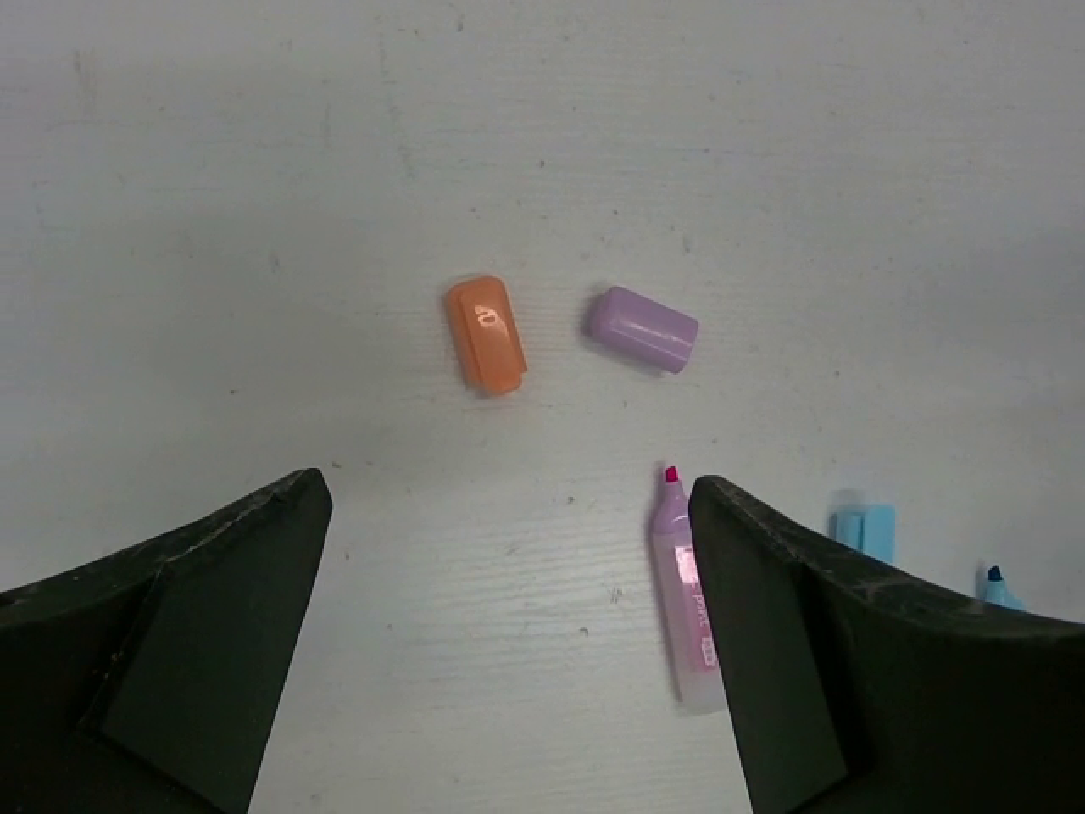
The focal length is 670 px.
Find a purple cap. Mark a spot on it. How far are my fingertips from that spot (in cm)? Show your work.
Where the fingertips would meet: pixel (505, 488), depth: about 14.9 cm
Purple cap: pixel (631, 323), depth: about 26.2 cm
Ahead = object depth - fingertip depth = 26.2 - 14.9 = 11.3 cm
Right of the fingertips: about 4.5 cm
Down from the fingertips: about -5.2 cm
Straight-line distance = sqrt(ahead^2 + right^2 + down^2) = sqrt(11.3^2 + 4.5^2 + (-5.2)^2) = 13.2 cm
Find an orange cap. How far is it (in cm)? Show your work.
Pixel: (480, 312)
Edge pixels: (471, 281), (501, 394)
Size in the image = sqrt((501 - 471)^2 + (394 - 281)^2) = 117 px
Real size: about 4.4 cm
Distance from the camera = focal length * real size / size in the image = 670 * 4.4 / 117 = 25.2 cm
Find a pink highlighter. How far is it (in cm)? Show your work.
Pixel: (695, 660)
Edge pixels: (662, 492), (705, 712)
Size in the image = sqrt((705 - 662)^2 + (712 - 492)^2) = 224 px
Real size: about 9.6 cm
Distance from the camera = focal length * real size / size in the image = 670 * 9.6 / 224 = 28.7 cm
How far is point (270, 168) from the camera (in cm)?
25.3
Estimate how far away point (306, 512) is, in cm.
13.9
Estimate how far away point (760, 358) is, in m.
0.289
